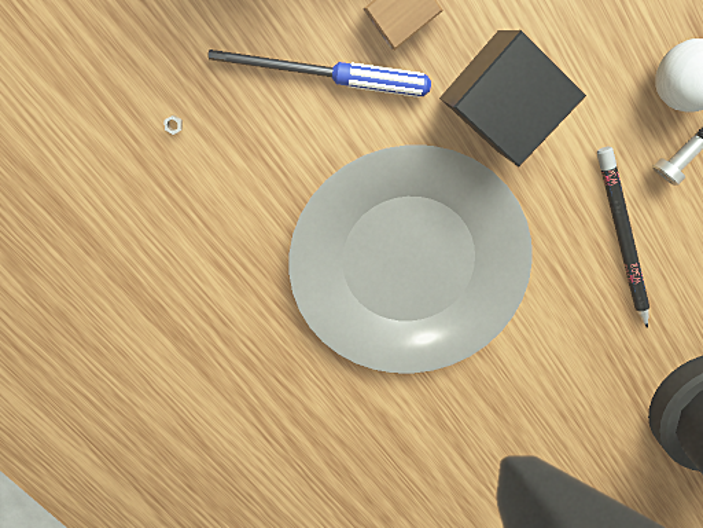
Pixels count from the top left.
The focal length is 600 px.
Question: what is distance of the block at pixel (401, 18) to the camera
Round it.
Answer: about 33 cm

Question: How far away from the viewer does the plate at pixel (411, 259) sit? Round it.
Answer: about 39 cm

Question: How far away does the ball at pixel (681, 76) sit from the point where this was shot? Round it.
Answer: about 33 cm

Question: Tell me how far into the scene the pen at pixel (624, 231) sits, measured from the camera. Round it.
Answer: about 38 cm

